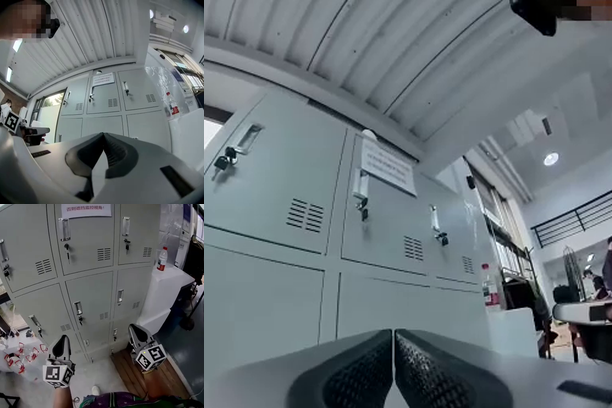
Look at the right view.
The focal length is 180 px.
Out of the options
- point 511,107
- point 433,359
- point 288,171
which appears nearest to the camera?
point 433,359

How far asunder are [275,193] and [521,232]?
645.0 cm

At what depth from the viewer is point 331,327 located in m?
0.248

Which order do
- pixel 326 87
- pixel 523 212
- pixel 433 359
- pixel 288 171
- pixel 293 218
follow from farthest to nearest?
pixel 523 212 → pixel 326 87 → pixel 288 171 → pixel 293 218 → pixel 433 359

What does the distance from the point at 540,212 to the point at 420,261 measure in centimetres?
708.9

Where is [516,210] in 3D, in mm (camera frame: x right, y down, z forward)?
(3580, 119, 5789)

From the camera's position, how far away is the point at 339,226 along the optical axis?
36.8 centimetres

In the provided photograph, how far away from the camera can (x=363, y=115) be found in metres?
1.440

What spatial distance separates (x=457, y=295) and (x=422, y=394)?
527mm

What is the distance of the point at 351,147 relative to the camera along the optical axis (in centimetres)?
53.4

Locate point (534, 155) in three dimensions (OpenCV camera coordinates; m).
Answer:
(3.757, -1.555, 5.103)

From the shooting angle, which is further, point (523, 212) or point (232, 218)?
point (523, 212)

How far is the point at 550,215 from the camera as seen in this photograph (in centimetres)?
560.9

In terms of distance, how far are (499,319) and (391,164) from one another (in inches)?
29.97

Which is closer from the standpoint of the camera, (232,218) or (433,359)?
(433,359)

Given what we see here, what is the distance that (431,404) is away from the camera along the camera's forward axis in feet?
0.178

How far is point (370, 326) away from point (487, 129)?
1.719 metres

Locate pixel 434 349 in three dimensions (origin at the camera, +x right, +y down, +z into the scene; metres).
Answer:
(0.014, 0.069, 0.072)

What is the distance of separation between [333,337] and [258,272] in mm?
167

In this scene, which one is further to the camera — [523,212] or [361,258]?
[523,212]

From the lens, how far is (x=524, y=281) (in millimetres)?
1925

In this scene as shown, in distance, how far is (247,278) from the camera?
0.201m

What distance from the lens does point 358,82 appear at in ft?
4.562
